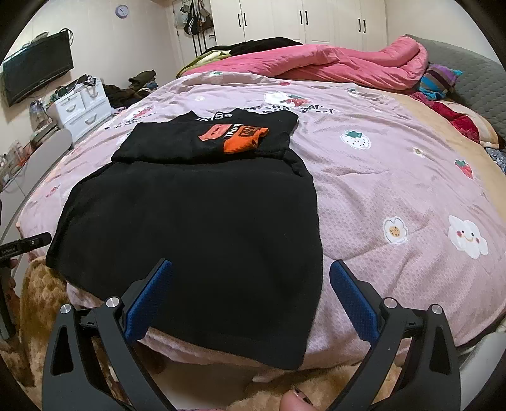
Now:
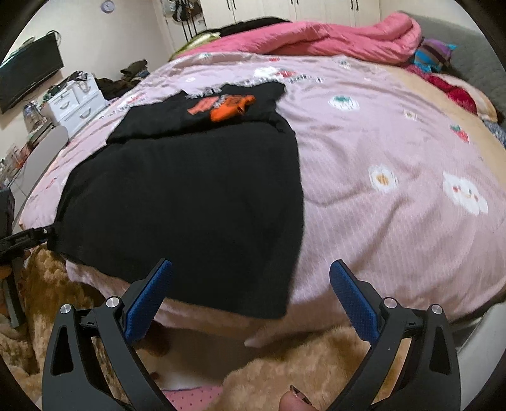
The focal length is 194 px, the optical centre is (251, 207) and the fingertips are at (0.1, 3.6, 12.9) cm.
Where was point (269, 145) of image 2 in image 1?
[287, 192]
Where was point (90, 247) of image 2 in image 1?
[93, 275]
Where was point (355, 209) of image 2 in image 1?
[369, 264]
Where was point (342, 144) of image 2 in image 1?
[358, 192]
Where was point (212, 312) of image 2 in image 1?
[226, 355]
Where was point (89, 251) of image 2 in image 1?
[91, 279]
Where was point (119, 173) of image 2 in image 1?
[125, 201]
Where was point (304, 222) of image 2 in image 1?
[322, 278]
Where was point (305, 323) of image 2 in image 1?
[313, 364]
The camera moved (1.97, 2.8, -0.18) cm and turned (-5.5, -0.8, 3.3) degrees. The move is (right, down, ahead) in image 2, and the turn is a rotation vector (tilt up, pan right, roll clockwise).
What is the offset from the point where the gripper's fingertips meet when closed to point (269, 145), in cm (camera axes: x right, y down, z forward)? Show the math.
In image 1: (287, 192)
Lens distortion: too large to triangulate
Estimated depth ≈ 19.0 cm
Right of the camera ≈ 1.8 cm
Down from the camera ≈ -6.3 cm
Offset = (right, down, depth) - fingertips = (1.8, -6.3, 19.0) - (0.1, 3.6, 12.9) = (1.7, -9.9, 6.1) cm
Between the fingers? no
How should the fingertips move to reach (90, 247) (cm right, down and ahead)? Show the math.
In image 1: (93, 275)
Lens distortion: too large to triangulate
Estimated depth ≈ 16.7 cm
Right of the camera ≈ -19.1 cm
Down from the camera ≈ 4.7 cm
Offset = (right, down, depth) - fingertips = (-19.1, 4.7, 16.7) - (0.1, 3.6, 12.9) = (-19.2, 1.1, 3.8) cm
Between the fingers? no
